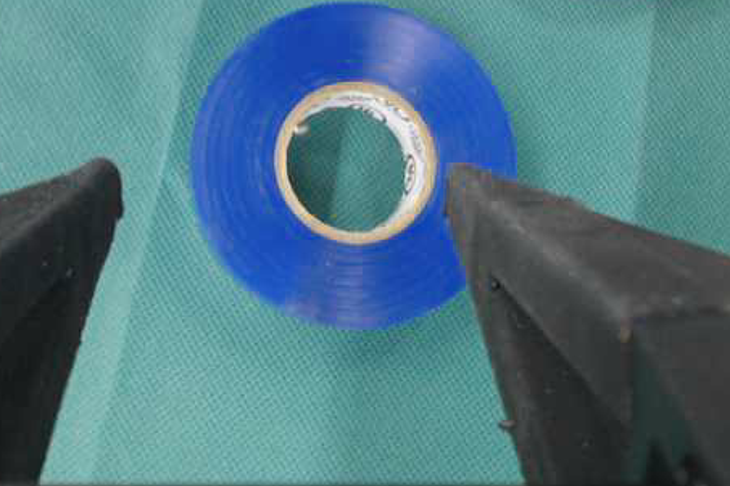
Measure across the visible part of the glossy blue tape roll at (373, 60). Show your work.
Actual span ≈ 7.4 cm
Edges: (281, 308), (413, 16)
Span in pixels = √((413 − 281)² + (308 − 16)²) = 320 px
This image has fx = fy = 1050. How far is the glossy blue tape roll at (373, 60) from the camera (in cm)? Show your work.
Depth = focal length × actual span ÷ span in pixels = 1050 × 7.4 ÷ 320 = 24.3 cm
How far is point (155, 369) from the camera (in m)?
0.241
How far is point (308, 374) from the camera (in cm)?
24.5
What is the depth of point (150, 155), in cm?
24.8
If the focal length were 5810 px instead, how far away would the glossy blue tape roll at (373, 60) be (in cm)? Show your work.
Depth = focal length × actual span ÷ span in pixels = 5810 × 7.4 ÷ 320 = 134.4 cm
